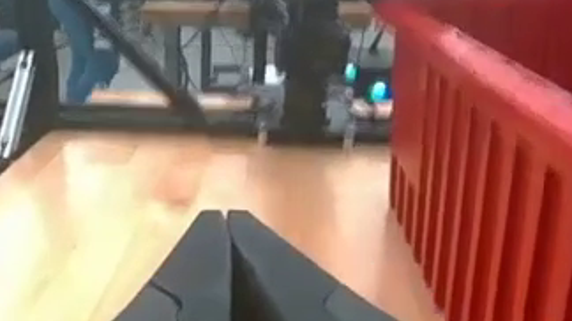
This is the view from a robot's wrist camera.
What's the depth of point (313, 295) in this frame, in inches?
2.9

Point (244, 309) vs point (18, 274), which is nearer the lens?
point (244, 309)

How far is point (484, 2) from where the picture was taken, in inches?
22.6

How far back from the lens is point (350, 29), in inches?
28.5

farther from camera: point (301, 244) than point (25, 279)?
yes

